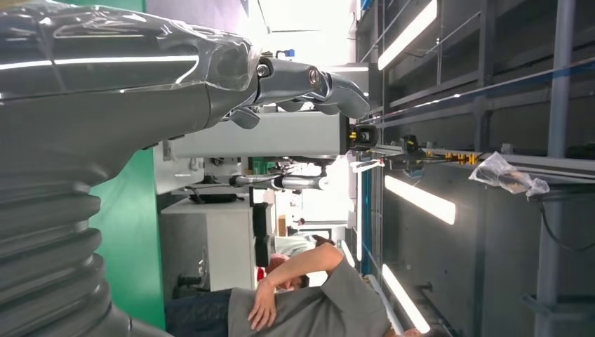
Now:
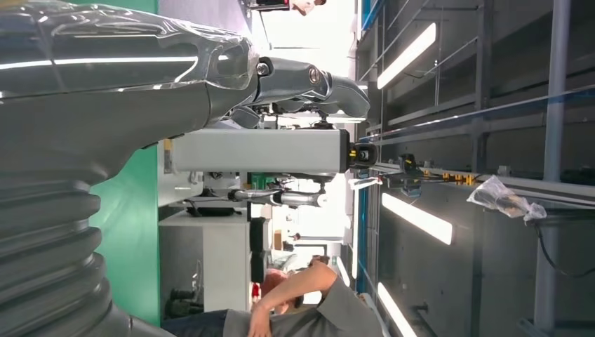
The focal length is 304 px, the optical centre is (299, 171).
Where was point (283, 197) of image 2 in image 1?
[285, 181]
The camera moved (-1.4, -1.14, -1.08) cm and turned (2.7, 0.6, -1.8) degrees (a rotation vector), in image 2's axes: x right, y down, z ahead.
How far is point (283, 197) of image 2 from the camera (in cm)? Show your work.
In image 1: (285, 181)
Lens distortion: small
Without the rotation = (285, 181) rotated by (-2.7, -0.6, 1.8) degrees = (281, 195)
Shift in x = 281 - 283 = -2 px, too small to triangulate
Estimated depth ~ 184.6 cm
